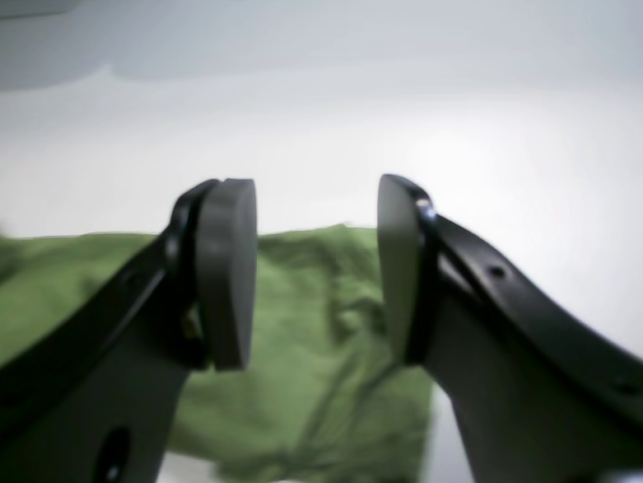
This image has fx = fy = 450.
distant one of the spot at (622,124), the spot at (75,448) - The spot at (622,124)
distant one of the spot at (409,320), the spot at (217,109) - The spot at (217,109)
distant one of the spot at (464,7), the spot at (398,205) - The spot at (464,7)
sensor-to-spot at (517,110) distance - 0.442 metres
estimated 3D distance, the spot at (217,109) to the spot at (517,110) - 0.309 metres
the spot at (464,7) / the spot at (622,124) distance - 0.225 metres
